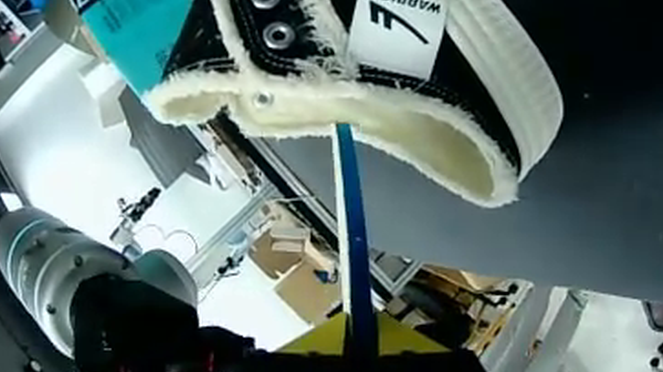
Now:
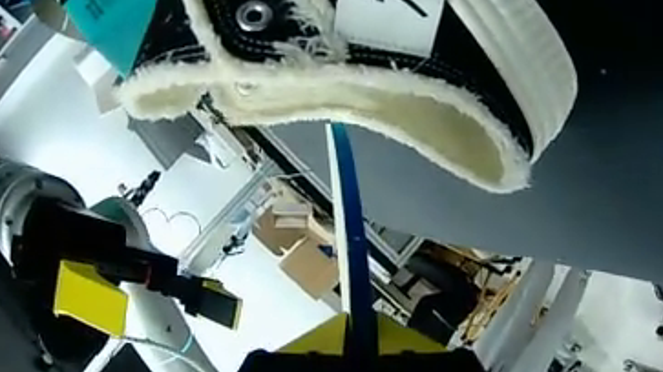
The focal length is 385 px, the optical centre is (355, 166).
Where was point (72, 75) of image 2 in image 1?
[77, 87]
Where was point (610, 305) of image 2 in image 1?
[604, 338]
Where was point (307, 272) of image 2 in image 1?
[302, 297]
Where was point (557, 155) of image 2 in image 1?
[545, 173]
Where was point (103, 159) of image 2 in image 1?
[103, 173]
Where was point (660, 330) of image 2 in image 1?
[653, 362]
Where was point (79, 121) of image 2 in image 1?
[82, 132]
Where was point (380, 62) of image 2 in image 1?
[386, 82]
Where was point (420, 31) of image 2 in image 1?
[422, 56]
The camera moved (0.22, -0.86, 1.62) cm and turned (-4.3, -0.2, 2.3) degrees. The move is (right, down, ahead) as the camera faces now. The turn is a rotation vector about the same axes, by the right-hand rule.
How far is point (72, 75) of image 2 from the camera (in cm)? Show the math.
In image 1: (77, 87)
Lens distortion: too large to triangulate
Estimated depth ~ 272.9 cm
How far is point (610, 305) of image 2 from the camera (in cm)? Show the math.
In image 1: (604, 338)
Lens distortion: too large to triangulate
Estimated depth ~ 175.9 cm
